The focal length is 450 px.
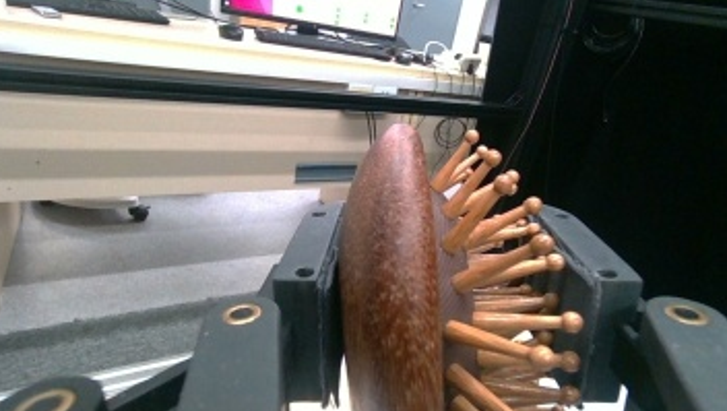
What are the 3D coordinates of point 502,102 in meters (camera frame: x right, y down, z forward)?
(0.398, -0.294, 1.256)

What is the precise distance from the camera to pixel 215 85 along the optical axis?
2.901ft

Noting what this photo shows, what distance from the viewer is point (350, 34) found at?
1593 mm

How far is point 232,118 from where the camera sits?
1253 millimetres

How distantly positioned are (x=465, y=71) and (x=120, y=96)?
3.601 feet

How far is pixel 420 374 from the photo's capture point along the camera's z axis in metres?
0.069

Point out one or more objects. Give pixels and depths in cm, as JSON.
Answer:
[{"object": "reddish-brown wooden hairbrush", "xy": [391, 296], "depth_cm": 7.3}]

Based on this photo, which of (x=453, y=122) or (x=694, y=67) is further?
(x=453, y=122)

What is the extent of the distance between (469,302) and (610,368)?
2.9cm

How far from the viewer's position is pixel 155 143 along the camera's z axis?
1206mm

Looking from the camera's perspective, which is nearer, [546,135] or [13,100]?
[13,100]

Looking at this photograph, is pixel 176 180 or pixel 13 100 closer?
pixel 13 100

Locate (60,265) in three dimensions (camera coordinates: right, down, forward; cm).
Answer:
(-92.8, 18.5, 142.8)

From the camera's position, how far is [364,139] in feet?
4.760

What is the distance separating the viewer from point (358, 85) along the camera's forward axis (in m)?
1.334

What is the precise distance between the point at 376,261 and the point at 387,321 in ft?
0.035

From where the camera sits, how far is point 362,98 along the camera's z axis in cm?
103.9

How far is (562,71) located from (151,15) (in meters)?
1.156
